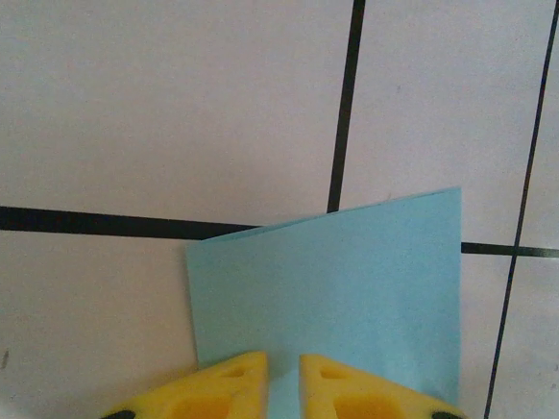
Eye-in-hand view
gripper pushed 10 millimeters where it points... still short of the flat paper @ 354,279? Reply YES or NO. YES
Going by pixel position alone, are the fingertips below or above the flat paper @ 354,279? below
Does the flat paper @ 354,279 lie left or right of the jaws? right
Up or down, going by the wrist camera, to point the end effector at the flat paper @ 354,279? up
